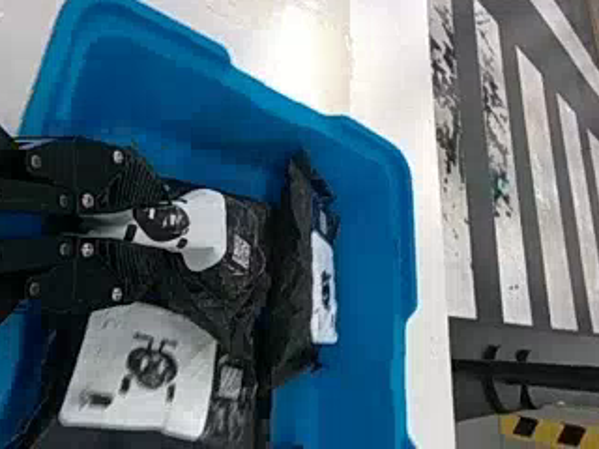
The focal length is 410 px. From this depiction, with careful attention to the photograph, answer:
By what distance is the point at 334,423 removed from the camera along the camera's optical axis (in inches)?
11.06

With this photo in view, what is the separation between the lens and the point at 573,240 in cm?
343.1

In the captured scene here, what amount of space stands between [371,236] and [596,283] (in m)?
4.261

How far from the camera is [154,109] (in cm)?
22.8

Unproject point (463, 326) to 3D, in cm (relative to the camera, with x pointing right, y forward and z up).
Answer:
(78.3, 195.1, -48.8)

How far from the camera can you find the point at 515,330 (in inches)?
92.09

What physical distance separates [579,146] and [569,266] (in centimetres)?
160.3

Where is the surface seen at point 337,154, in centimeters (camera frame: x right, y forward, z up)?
(2.7, 28.9, 5.0)

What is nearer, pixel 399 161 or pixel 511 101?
pixel 399 161

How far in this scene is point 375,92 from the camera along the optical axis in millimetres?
434

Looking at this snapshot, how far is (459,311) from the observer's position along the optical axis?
1960mm

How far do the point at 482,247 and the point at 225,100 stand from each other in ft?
7.476

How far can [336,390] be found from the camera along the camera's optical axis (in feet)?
0.940

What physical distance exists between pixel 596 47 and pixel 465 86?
14.740 ft

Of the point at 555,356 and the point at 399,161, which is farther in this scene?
the point at 555,356

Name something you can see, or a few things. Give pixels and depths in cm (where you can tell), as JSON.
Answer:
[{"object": "black packet", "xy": [242, 257]}, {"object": "bin wall", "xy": [407, 225], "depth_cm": 29.6}]

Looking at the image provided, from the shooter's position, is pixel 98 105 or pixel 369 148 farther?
pixel 369 148

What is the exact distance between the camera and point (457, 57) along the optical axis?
8.283 feet
